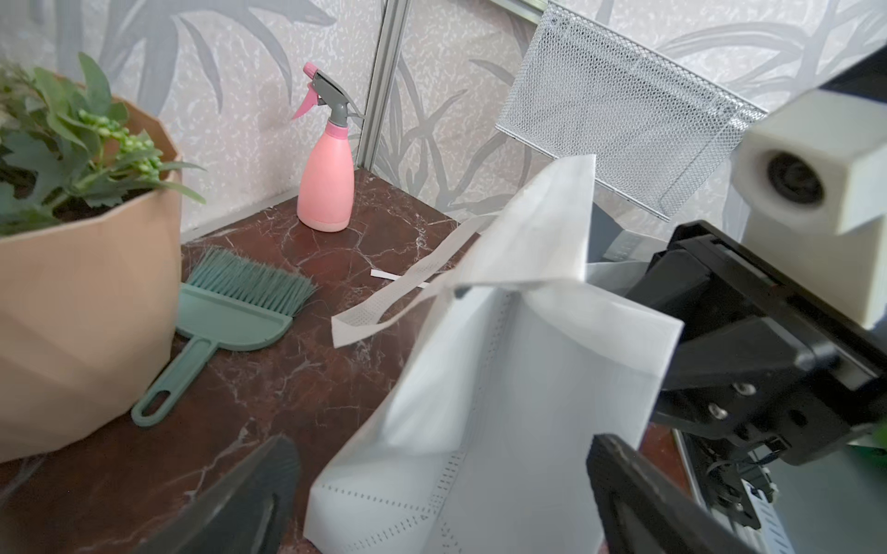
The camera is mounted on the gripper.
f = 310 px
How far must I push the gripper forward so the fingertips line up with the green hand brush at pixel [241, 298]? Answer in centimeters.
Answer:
About 23.8 centimeters.
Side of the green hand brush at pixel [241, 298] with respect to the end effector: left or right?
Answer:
Left, that's it.
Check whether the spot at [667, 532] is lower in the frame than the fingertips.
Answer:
Yes.
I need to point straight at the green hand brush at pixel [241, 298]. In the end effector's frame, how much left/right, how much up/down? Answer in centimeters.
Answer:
Shift 22.4 centimeters to the left and 9.1 centimeters down.
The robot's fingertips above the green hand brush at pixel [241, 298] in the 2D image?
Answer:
No.
